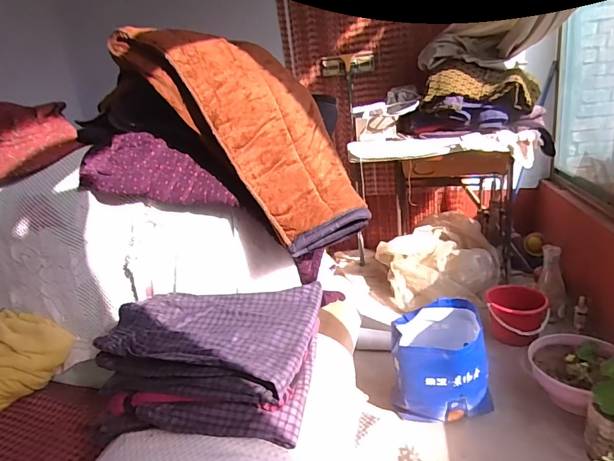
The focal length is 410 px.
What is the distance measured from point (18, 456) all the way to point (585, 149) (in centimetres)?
281.7

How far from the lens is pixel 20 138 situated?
86.4 centimetres

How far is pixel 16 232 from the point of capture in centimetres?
86.9

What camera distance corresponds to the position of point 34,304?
904 millimetres

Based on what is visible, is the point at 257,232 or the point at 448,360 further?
the point at 448,360

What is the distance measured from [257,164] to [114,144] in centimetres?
36.7

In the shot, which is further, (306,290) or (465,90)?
(465,90)

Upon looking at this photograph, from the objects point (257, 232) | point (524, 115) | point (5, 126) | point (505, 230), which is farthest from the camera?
point (505, 230)

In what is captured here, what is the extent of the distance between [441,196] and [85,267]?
85.97 inches

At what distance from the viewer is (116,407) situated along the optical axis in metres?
0.575

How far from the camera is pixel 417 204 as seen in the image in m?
2.604

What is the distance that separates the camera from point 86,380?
0.915 meters

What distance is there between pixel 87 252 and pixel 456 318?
3.701ft

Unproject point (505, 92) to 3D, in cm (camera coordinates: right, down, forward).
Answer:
(83.0, -57.5, 170.0)

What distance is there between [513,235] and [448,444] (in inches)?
55.81

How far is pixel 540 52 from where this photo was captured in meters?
2.216

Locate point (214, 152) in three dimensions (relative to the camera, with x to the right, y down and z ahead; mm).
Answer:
(-164, -138, 721)

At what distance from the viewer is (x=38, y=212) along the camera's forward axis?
2.847ft

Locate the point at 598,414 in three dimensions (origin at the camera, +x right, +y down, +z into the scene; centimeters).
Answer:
(74.3, 46.7, 103.5)

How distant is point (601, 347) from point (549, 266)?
456 mm

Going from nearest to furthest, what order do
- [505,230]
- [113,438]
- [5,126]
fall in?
1. [113,438]
2. [5,126]
3. [505,230]

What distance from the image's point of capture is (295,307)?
668 mm
